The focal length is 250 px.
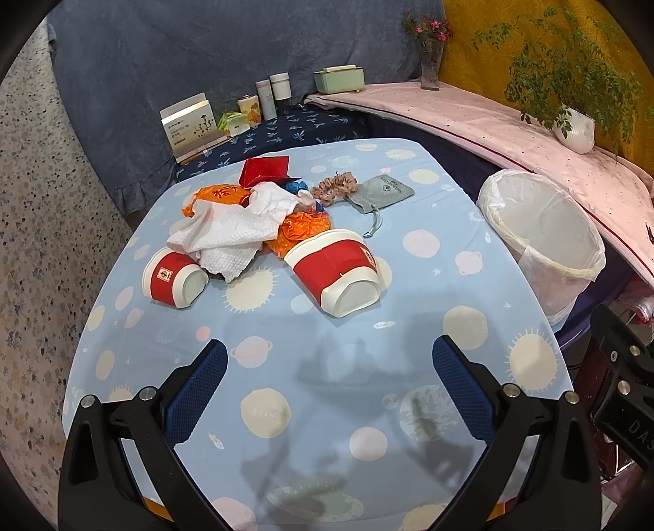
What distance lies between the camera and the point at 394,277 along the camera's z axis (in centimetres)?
26.7

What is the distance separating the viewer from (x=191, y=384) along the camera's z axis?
7.3cm

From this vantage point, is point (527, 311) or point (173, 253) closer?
point (527, 311)

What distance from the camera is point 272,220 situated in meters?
0.277

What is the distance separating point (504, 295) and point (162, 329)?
406 mm

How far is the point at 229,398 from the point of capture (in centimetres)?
19.6

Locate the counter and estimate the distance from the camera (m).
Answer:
(327,408), 0.185 m

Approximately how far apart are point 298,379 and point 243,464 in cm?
9.6

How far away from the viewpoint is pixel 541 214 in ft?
1.198

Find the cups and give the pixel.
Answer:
(333, 271)

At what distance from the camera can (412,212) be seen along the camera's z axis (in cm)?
33.5

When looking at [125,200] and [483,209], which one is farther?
[125,200]

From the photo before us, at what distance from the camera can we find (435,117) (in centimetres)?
52.8

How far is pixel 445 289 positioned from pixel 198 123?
1039mm

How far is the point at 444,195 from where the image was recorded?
355 mm

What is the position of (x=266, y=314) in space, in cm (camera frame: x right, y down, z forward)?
(-6.5, 5.2, 25.7)

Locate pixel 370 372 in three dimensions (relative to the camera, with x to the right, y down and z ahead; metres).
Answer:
(0.037, 0.093, 0.201)

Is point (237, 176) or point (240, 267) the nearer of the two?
point (240, 267)

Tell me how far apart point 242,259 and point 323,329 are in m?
0.128
